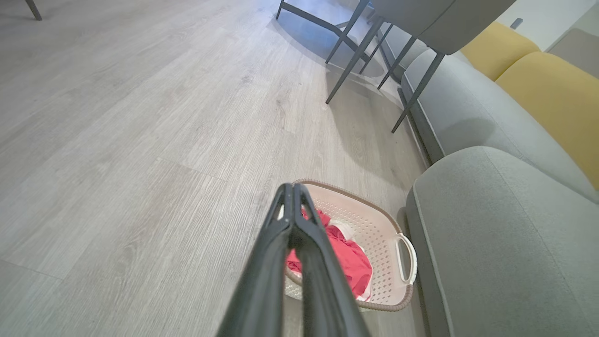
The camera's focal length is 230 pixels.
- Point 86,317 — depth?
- Maybe 344 mm.
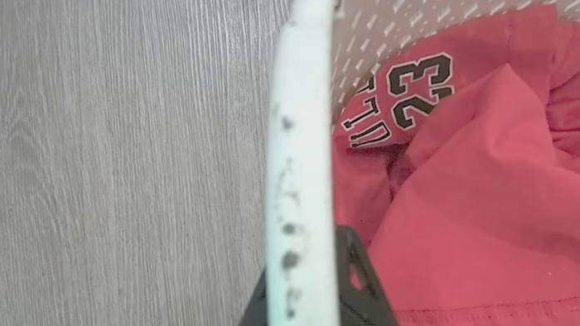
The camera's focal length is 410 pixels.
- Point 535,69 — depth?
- Maybe 162 mm.
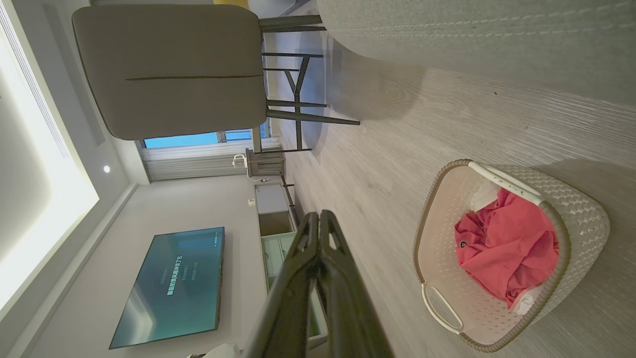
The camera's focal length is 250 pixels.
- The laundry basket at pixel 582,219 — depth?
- Maybe 279 mm.
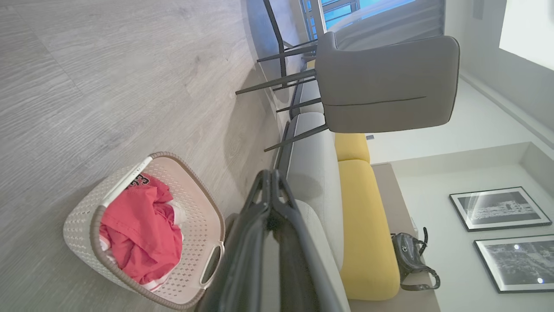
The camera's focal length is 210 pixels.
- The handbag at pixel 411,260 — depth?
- Maybe 1493 mm.
